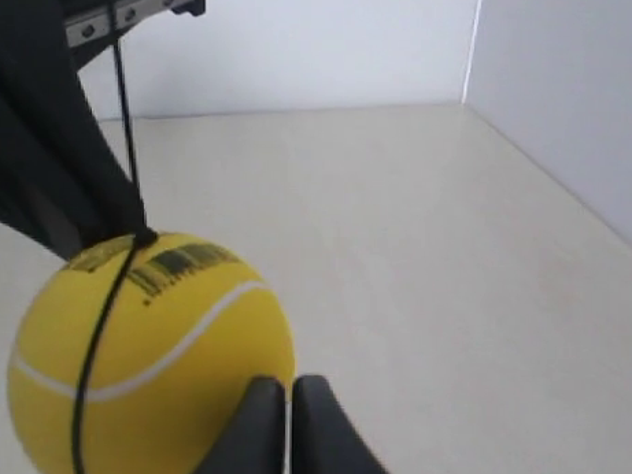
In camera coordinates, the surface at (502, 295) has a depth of 0.49 metres.
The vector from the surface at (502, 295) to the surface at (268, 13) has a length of 0.43 metres.
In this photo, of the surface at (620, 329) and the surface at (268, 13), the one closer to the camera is the surface at (620, 329).
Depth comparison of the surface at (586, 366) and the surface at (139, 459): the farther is the surface at (586, 366).
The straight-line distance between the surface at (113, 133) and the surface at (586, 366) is 0.53 metres.
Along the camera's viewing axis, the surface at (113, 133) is 0.74 metres out.
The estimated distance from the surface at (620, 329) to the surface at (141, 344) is 0.41 metres.
